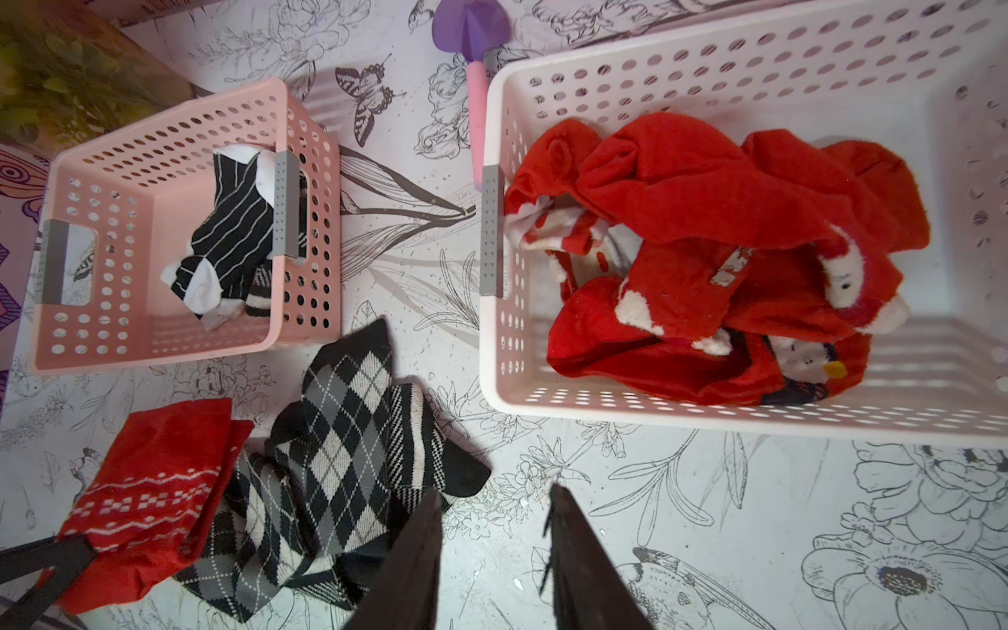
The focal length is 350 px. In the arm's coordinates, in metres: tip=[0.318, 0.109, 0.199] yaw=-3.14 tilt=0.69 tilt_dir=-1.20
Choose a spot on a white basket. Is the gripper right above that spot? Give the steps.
White basket: pixel (710, 416)
Going straight down, the gripper lands at: (565, 421)
Error right in the picture ≈ 0.080 m
Error up in the picture ≈ 0.016 m
Picture right, in the arm's axes = (cos(yaw), sin(yaw)) = (cos(-3.14), sin(-3.14)) = (-1.000, -0.002)
Picture up, in the arm's axes = (-sin(yaw), cos(yaw)) = (0.002, -1.000)
Move = error right · picture right + error up · picture up = 0.080 · (-1.000, -0.002) + 0.016 · (0.002, -1.000) = (-0.080, -0.016) m
Goal = tip + move = (0.318, 0.109) + (-0.080, -0.016) = (0.238, 0.093) m
Length of the move = √((-0.080)² + (-0.016)²) = 0.082 m
Lined up (within 0.02 m)? 0.082 ≥ 0.02, so no
